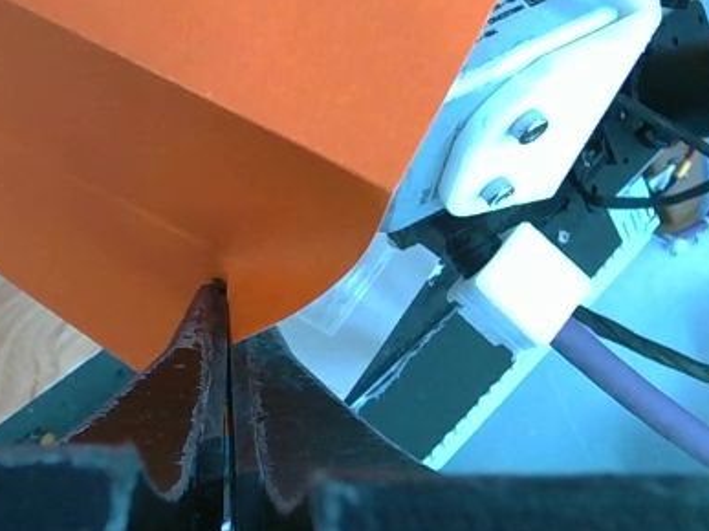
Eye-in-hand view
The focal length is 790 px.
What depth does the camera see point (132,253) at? Around 12.7 cm.
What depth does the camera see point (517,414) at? Around 49.2 cm.
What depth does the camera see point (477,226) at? Around 15.1 cm.
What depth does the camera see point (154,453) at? Around 7.5 cm.
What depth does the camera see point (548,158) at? Around 13.9 cm.
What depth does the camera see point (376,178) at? Around 8.1 cm.
